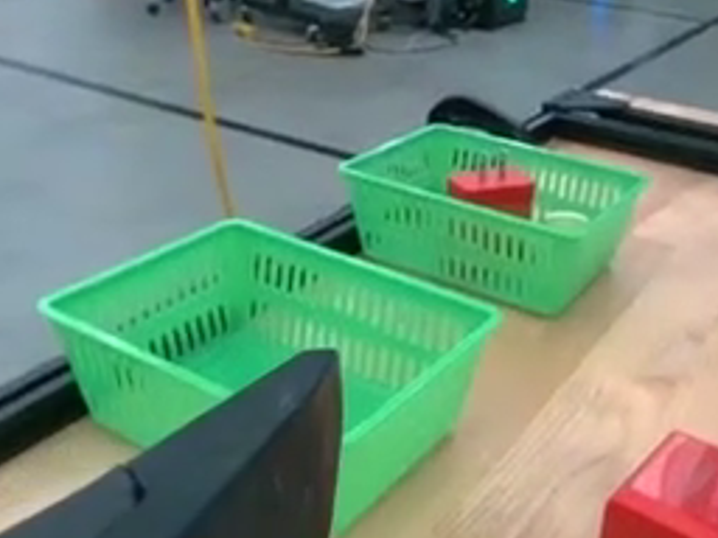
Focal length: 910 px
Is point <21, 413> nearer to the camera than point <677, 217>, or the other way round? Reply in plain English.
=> That would be point <21, 413>.
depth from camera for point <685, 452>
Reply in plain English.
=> Around 12.9in.
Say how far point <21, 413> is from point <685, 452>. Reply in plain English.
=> Looks like 10.1in.
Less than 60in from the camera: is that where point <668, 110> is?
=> yes
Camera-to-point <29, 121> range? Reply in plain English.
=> 128.4in from the camera.
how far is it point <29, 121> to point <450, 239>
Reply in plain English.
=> Somewhere around 120.1in.
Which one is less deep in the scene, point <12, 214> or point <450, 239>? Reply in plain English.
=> Looks like point <450, 239>.
